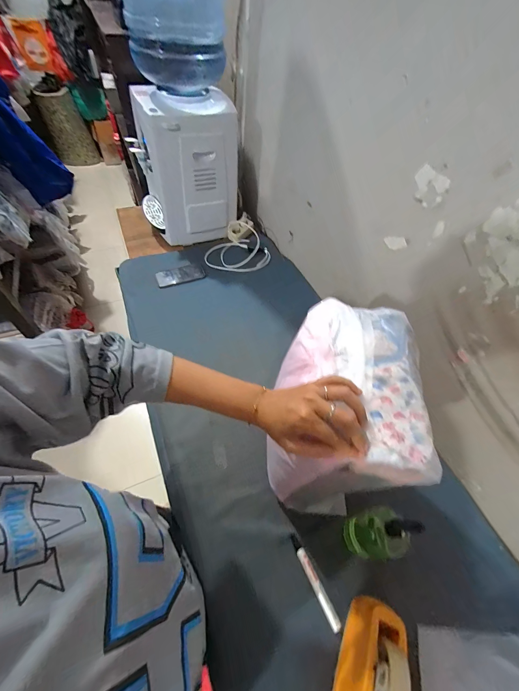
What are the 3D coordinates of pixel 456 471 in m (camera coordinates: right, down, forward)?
(0.454, 0.291, 0.655)

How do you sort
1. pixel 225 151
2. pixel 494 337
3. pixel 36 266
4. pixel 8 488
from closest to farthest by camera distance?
pixel 8 488, pixel 494 337, pixel 225 151, pixel 36 266

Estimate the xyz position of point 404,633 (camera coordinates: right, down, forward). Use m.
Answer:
(0.222, 0.443, 0.436)

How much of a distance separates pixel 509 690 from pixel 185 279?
113.9 centimetres

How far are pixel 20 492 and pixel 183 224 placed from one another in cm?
108.4

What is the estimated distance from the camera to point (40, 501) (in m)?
0.205

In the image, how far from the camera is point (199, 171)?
3.188ft

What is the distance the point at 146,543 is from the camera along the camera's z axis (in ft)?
0.896

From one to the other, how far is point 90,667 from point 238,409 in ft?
0.733

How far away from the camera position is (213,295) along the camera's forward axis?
104.8 centimetres

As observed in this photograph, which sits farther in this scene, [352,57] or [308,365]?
[352,57]

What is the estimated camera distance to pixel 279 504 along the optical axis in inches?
23.07

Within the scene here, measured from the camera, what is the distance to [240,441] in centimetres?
65.3

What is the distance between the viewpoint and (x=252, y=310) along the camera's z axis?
109.4cm

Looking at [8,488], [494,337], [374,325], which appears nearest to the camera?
[8,488]

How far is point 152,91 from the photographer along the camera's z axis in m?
0.913

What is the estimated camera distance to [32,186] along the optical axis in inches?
47.41

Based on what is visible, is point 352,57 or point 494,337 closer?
point 494,337

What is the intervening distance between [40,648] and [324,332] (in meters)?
0.384

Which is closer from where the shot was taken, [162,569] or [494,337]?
[162,569]

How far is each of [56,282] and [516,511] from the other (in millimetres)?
2117

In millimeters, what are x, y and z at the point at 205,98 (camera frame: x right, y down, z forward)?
(-170, -779, 893)

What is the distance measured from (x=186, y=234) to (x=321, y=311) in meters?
0.885
